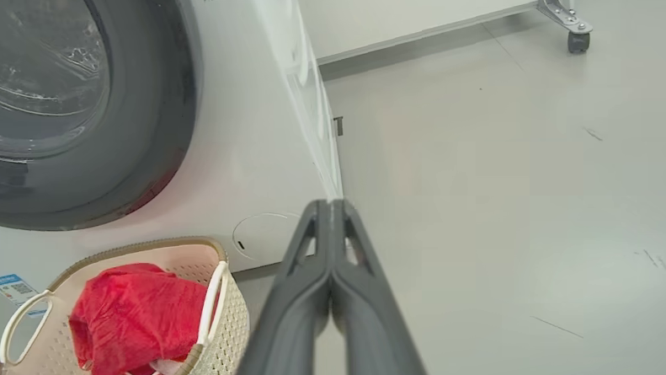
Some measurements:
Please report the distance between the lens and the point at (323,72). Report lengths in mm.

1217 mm.

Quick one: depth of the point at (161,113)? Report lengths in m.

0.437 m.

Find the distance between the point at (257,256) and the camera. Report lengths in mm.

639 mm.

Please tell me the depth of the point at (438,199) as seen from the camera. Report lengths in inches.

28.2 in.

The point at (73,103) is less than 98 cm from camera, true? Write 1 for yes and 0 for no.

1

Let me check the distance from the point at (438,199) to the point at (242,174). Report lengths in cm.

34.9 cm.

